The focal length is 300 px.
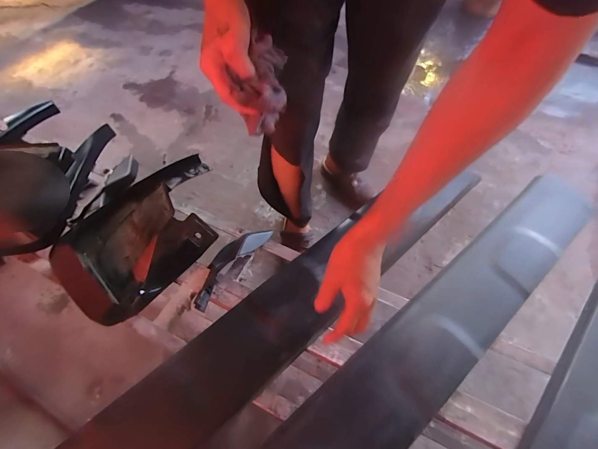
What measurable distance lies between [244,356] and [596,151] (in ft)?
5.241

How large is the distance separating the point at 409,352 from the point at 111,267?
531 mm

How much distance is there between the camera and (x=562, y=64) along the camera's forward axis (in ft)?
0.861

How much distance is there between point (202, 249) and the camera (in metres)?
0.576

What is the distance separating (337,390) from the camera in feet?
1.451

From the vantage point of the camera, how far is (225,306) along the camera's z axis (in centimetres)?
54.2

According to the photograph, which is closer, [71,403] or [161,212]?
[161,212]

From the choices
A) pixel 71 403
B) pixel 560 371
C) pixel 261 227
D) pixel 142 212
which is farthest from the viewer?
pixel 261 227

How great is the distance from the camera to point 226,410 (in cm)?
44.1

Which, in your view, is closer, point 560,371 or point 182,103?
point 560,371

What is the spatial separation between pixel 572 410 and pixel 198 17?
2211 mm

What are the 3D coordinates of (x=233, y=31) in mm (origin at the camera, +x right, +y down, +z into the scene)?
(-79, -233, 357)

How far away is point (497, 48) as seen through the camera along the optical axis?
278 mm

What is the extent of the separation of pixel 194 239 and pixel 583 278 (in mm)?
1175

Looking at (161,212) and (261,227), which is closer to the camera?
(161,212)

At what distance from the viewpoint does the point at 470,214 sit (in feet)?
3.498

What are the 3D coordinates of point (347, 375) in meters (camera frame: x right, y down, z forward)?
(0.074, 0.232, 0.454)

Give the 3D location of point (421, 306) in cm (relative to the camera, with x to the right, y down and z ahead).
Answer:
(21.2, 14.1, 51.0)

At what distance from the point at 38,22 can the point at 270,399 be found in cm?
242.4

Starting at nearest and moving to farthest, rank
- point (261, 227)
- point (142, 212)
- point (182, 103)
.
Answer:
point (142, 212) → point (261, 227) → point (182, 103)

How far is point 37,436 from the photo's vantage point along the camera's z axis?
0.740 metres

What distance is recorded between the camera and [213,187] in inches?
44.50

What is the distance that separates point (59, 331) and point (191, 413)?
644mm
